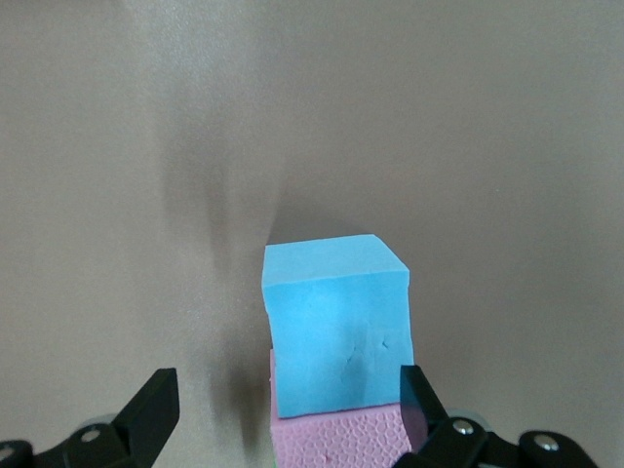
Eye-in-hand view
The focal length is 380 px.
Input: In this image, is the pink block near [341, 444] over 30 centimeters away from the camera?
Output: No
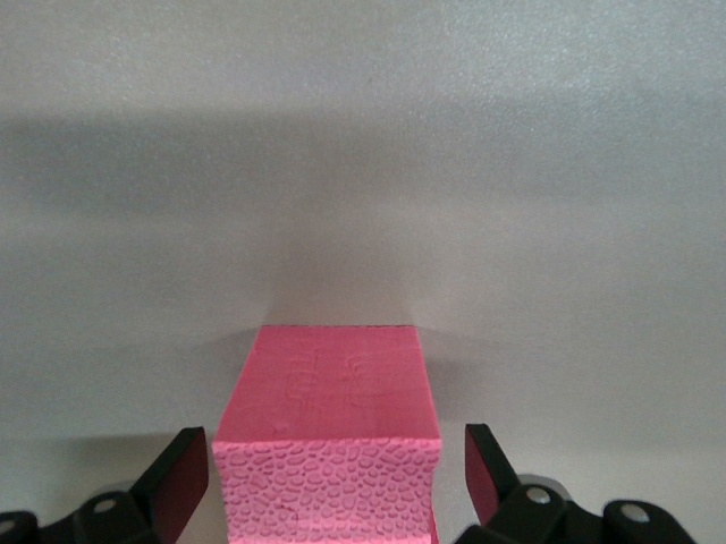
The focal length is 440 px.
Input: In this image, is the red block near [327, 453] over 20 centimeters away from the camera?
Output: No
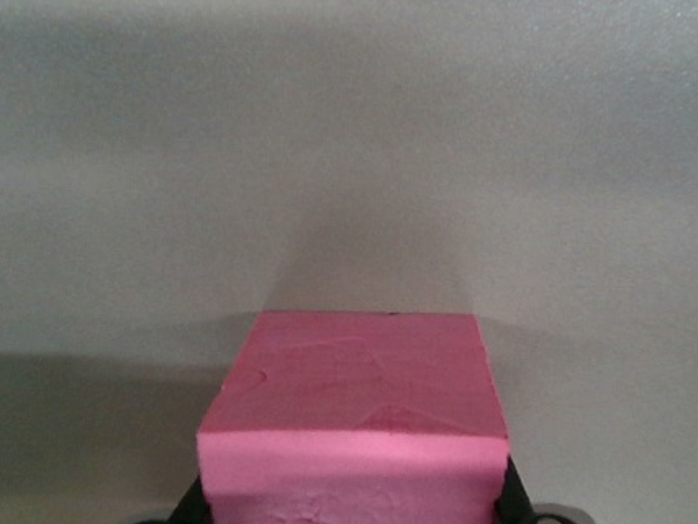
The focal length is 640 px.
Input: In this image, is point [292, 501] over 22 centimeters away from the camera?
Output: No
